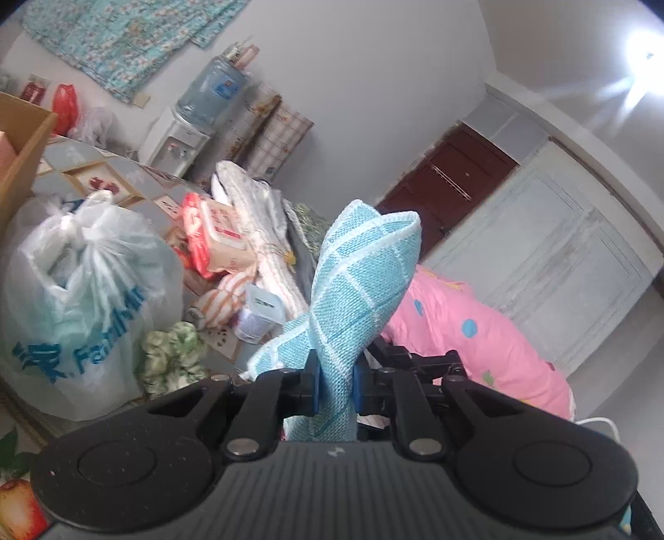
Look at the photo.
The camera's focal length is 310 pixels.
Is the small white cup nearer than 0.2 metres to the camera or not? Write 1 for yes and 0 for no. 0
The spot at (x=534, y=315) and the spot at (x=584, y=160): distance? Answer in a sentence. That's roughly 1.59 metres.
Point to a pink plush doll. I can't see the pink plush doll here.
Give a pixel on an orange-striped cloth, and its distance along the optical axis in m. (x=224, y=299), 0.39 metres
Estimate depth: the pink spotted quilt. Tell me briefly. Approximately 0.81 metres.
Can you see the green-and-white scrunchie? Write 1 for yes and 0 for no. 1
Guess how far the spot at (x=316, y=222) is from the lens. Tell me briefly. Maybe 0.82 metres.
